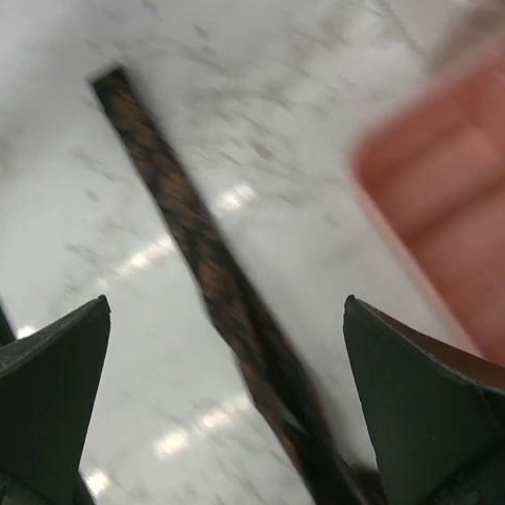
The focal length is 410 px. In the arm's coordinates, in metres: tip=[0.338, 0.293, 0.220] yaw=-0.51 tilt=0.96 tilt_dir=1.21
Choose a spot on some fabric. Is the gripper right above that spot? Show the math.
Fabric: at (280, 386)
Where the gripper would land: (278, 297)
Offset right in the image ≈ 0.002 m
Offset up in the image ≈ -0.072 m
Image right, in the arm's axes = (cos(yaw), sin(yaw)) = (cos(-0.51), sin(-0.51)) = (0.873, -0.488)
Image up, in the arm's axes = (-sin(yaw), cos(yaw)) = (0.488, 0.873)
Move = offset right × image right + offset up × image up = 0.002 × (0.873, -0.488) + (-0.072) × (0.488, 0.873) = (-0.033, -0.064) m
Goal = tip + move = (0.338, 0.293) + (-0.033, -0.064) = (0.305, 0.229) m
Distance to move = √((-0.033)² + (-0.064)²) = 0.072 m
Lined up (within 0.02 m)? 0.072 ≥ 0.02, so no
